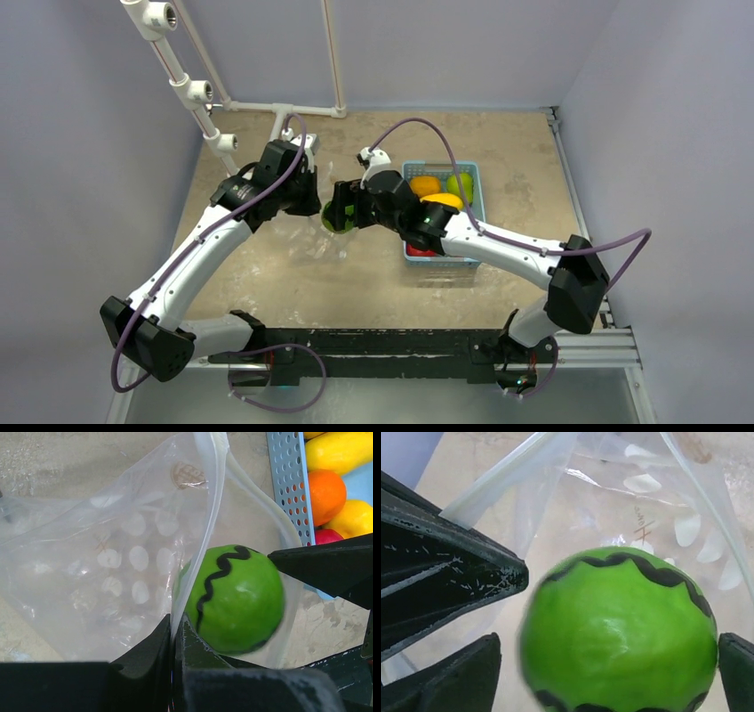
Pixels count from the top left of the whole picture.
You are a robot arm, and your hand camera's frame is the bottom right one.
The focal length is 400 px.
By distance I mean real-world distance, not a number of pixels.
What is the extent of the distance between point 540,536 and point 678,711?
32.5 cm

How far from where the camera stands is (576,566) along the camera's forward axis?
144 mm

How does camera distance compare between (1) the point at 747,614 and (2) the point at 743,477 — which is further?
(2) the point at 743,477

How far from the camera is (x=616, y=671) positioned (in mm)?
124

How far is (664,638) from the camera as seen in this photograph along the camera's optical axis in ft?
0.411

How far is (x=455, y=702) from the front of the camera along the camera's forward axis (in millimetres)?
110

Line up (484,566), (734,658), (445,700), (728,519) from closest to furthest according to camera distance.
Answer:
(445,700)
(734,658)
(484,566)
(728,519)

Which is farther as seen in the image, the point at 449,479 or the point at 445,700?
the point at 449,479

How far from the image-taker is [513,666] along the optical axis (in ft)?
1.396

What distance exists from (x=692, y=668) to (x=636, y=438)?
0.314 meters

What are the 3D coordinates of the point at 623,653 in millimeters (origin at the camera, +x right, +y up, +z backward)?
(18, -26, -124)

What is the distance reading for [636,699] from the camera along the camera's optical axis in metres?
0.126

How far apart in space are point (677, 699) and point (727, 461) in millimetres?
272

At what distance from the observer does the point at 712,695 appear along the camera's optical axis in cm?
30.7

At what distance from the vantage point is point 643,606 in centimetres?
12.9

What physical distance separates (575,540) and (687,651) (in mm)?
291

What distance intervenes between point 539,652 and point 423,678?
0.139ft

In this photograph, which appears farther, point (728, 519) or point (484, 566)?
point (728, 519)

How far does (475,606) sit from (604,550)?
5.3 cm

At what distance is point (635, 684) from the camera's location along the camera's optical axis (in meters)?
0.125

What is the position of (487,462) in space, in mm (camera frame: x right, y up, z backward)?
(-98, 136, -508)

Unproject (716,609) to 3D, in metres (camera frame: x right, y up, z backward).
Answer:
(0.125, -0.031, -0.319)

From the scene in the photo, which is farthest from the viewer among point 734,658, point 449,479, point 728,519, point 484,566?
point 449,479
